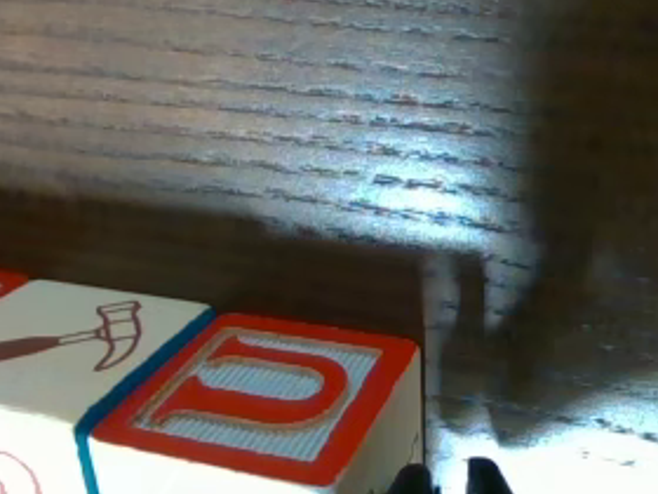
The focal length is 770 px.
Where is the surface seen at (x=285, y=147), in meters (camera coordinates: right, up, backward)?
(-0.005, 0.012, -0.095)

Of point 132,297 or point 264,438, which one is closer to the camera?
point 264,438

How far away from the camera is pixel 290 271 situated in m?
0.103

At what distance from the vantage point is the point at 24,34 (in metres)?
0.104

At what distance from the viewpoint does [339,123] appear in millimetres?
91

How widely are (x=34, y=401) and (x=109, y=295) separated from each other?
25mm

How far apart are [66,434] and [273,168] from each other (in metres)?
0.039

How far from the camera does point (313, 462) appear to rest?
0.266 ft

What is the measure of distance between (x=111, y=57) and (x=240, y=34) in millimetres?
19

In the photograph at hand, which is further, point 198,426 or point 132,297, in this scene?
point 132,297

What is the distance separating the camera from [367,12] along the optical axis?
0.084 metres

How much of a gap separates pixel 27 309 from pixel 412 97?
62 mm

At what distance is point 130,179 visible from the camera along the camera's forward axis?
107mm

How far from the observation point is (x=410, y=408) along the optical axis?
0.096 m

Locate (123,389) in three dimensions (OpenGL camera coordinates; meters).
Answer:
(-0.024, -0.017, -0.095)

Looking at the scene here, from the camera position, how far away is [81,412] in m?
0.090

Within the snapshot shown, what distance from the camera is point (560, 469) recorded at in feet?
0.321

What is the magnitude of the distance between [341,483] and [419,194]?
3.4 centimetres

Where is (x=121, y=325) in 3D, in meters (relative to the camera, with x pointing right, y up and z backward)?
(-0.027, -0.010, -0.106)

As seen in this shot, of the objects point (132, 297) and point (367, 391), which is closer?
point (367, 391)
